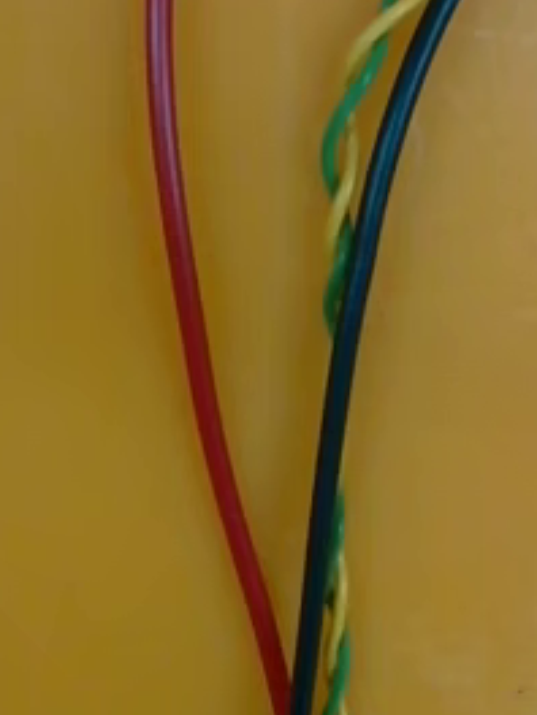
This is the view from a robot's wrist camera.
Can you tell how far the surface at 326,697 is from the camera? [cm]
I'd say 8.9 cm.
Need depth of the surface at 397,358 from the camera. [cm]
Roughly 8.6 cm from the viewpoint.
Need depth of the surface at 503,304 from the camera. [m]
Roughly 0.086 m from the viewpoint.
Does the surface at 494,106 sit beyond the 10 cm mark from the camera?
No.
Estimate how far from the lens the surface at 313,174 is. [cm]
Close to 8.3 cm.
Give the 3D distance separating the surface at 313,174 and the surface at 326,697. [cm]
I'd say 4.3 cm.
